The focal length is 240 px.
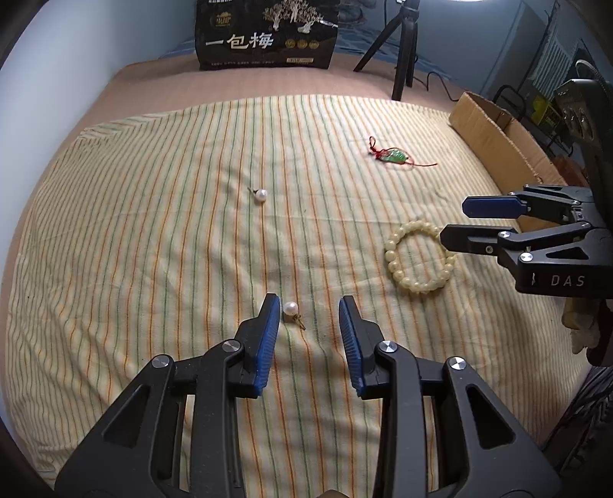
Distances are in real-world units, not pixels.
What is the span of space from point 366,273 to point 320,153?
0.376 ft

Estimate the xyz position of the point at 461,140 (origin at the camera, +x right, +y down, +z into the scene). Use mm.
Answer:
(224, -148, 266)

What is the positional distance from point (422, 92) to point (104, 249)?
53.3 centimetres

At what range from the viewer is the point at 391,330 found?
0.430 feet

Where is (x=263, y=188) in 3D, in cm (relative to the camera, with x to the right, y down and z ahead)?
(-3.3, -4.0, 17.2)

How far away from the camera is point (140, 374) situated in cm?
5.2

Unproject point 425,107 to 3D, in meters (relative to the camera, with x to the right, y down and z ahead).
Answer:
(0.199, -0.227, 0.315)

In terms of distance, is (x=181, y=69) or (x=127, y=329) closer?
(x=127, y=329)

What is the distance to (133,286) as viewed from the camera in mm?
120

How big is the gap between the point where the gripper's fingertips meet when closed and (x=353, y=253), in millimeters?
47

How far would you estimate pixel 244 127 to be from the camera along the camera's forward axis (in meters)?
0.206

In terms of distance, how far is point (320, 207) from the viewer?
16.8cm

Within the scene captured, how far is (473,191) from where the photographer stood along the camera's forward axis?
0.680ft

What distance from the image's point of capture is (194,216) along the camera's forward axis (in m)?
0.151

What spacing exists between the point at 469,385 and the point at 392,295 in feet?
0.307

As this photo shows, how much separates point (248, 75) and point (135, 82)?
0.228 meters

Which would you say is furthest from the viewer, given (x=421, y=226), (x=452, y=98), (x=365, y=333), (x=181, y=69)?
(x=452, y=98)

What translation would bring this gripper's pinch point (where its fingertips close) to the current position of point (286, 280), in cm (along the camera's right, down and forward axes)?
(-1.2, -1.2, 0.8)

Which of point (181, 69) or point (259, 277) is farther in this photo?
point (181, 69)

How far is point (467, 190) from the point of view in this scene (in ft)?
0.676

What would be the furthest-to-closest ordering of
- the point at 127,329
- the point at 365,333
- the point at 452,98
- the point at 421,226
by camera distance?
the point at 452,98, the point at 421,226, the point at 127,329, the point at 365,333

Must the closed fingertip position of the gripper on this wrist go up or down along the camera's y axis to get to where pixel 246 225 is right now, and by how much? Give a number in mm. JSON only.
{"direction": "up", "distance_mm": 46}

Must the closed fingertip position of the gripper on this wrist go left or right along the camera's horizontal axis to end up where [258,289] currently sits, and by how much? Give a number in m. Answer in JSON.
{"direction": "left", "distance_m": 0.028}

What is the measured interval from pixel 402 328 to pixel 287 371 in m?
0.074

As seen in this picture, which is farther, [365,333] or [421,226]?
[421,226]

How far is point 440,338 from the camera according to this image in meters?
0.130

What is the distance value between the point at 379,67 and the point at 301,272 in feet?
1.618
